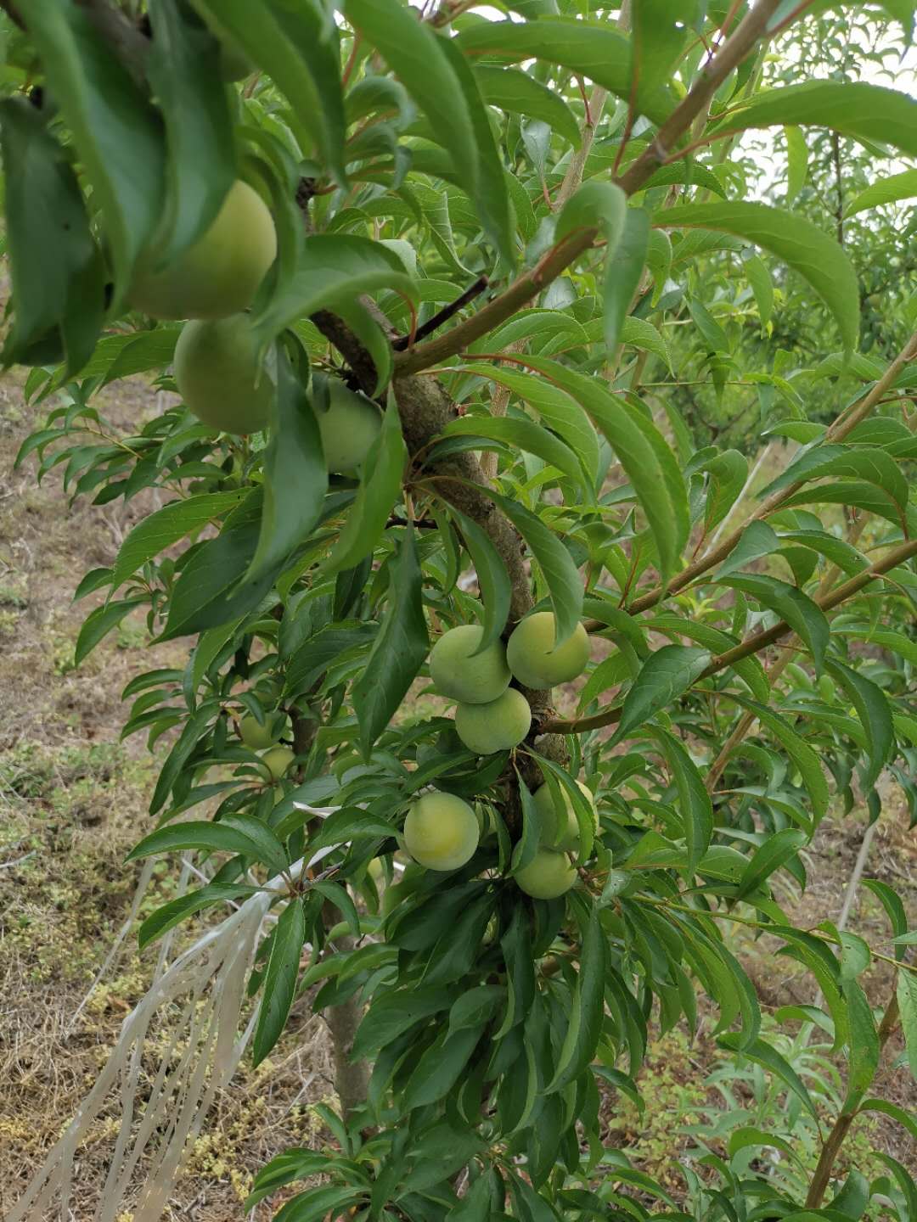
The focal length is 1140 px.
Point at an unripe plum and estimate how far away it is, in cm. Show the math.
Position in the image: (213, 264)
Edges: (150, 316), (270, 215)
Size in the image = √((270 - 150)² + (316 - 215)²) = 157 px
True size ≈ 4.5 cm
Depth = focal length · true size / size in the image = 1140 · 4.5 / 157 = 32.7 cm
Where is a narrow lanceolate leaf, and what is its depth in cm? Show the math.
Position in the image: (392, 647)
Edges: (368, 755), (413, 530)
Size in the image = √((413 - 368)² + (755 - 530)²) = 229 px
True size ≈ 9.6 cm
Depth = focal length · true size / size in the image = 1140 · 9.6 / 229 = 47.8 cm
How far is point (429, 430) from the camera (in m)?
0.49
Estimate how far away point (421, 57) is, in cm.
30.3
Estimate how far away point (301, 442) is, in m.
0.35
